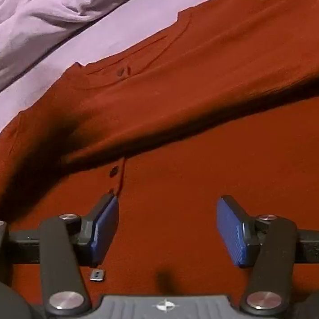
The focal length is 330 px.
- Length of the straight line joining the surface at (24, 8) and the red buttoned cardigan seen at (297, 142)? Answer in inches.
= 26.5
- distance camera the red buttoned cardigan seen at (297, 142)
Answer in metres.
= 0.199
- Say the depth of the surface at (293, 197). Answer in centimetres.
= 17.9
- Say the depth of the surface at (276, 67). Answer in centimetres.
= 25.0
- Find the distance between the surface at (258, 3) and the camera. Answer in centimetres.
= 32.8
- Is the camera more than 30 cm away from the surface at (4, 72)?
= Yes
